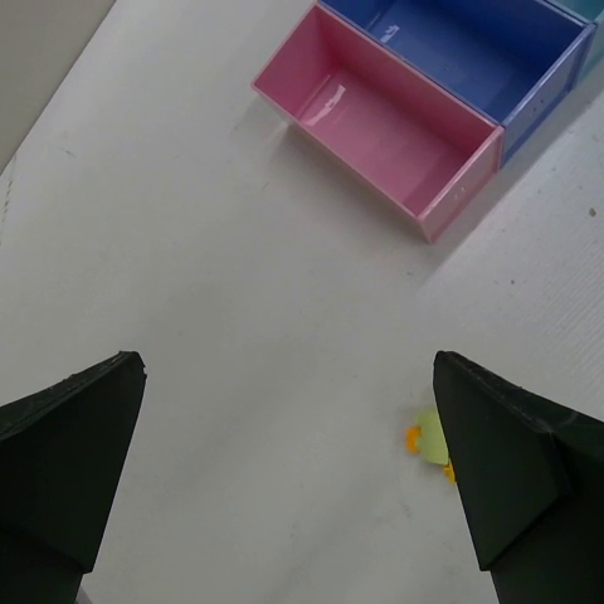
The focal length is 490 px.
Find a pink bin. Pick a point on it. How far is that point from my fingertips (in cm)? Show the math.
Where the fingertips would meet: pixel (283, 362), depth ≈ 14.9 cm
Pink bin: pixel (407, 135), depth ≈ 38.5 cm
Ahead = object depth - fingertip depth = 38.5 - 14.9 = 23.6 cm
Right of the fingertips ≈ 8.7 cm
Down from the fingertips ≈ -15.2 cm
Total distance = √(ahead² + right² + down²) = √(23.6² + 8.7² + (-15.2)²) = 29.4 cm
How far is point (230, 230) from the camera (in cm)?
43.5
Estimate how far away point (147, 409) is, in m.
0.449
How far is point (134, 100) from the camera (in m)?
0.484
